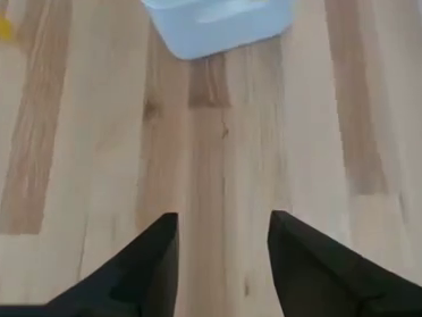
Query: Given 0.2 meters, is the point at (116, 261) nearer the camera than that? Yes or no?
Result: Yes
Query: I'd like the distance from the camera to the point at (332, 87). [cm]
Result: 32.7 centimeters
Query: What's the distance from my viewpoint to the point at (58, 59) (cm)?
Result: 38.0 centimeters
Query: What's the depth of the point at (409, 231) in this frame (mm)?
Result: 279 millimeters
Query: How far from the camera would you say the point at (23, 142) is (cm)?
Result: 35.1 centimeters
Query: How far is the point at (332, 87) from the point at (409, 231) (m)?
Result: 0.132 meters
